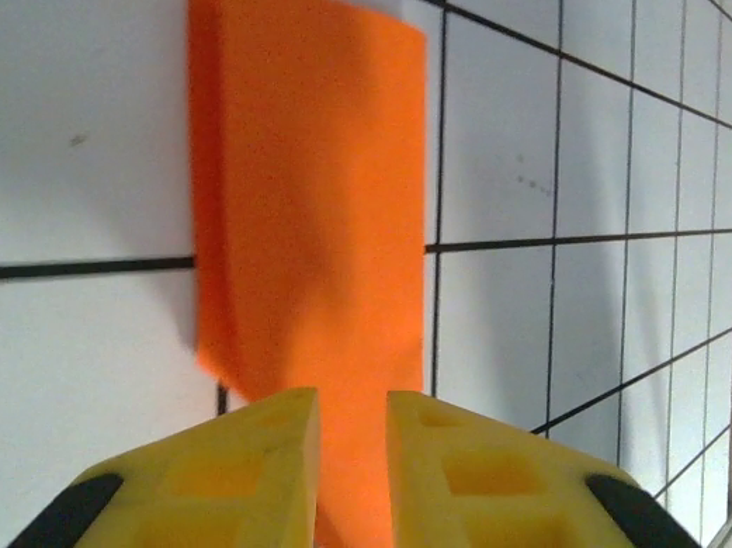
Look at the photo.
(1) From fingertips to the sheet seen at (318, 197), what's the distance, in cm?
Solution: about 10.0 cm
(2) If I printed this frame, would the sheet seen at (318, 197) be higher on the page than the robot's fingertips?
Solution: yes
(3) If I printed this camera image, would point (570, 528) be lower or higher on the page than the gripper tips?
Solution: lower
